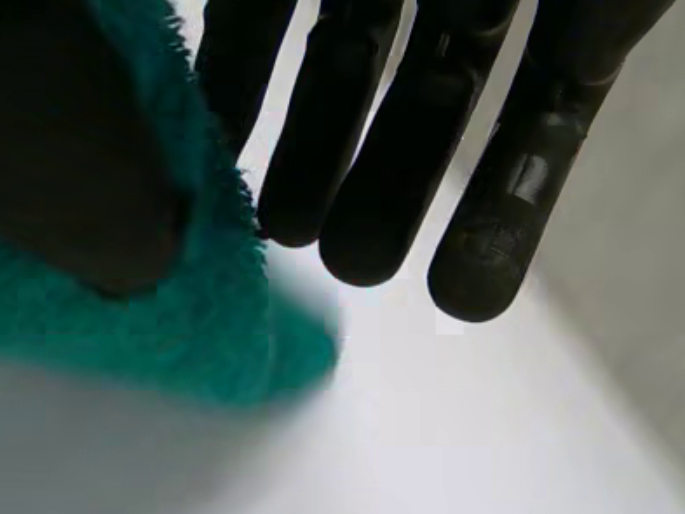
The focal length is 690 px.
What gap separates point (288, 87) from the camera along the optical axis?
42.4 centimetres

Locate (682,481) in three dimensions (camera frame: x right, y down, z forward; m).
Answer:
(0.267, 0.178, 0.563)

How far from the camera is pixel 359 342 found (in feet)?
0.986

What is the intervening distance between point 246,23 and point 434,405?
223mm

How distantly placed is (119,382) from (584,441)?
1.127 feet

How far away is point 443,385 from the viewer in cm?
33.9

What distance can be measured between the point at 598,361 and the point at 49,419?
523 mm

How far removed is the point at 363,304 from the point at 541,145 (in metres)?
0.212

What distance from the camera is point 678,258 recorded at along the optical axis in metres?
0.583

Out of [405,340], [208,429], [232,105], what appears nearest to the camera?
[232,105]

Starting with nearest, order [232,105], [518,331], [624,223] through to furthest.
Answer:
[232,105] < [518,331] < [624,223]

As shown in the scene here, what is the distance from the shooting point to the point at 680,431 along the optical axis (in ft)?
1.960

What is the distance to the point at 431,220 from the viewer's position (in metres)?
0.476

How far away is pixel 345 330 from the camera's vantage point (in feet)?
0.979

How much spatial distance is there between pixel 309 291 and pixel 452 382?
10.0 centimetres

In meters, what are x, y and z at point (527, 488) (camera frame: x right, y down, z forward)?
(0.089, 0.113, 0.338)

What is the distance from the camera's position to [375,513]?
0.237 m

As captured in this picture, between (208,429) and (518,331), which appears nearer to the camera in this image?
(208,429)

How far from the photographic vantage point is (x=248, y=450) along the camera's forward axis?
20.9cm

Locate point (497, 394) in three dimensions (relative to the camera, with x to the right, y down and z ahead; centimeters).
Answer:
(8.3, 7.5, 38.0)

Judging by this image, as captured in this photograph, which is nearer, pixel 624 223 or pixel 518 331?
pixel 518 331

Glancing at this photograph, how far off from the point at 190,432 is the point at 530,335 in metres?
0.340

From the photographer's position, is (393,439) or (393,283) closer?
(393,439)
